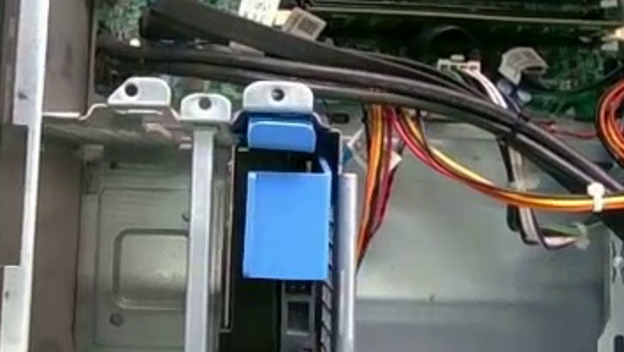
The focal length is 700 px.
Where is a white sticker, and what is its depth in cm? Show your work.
Location: (521, 60)
Edges: (500, 72), (538, 55)
Apparent span = √((538 − 500)² + (72 − 55)²) = 42 px
True span ≈ 1.8 cm
Distance from the camera = focal length × true span / apparent span = 700 × 1.8 / 42 = 30.0 cm
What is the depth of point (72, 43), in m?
0.279
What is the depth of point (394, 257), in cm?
32.6
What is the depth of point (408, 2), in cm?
31.9
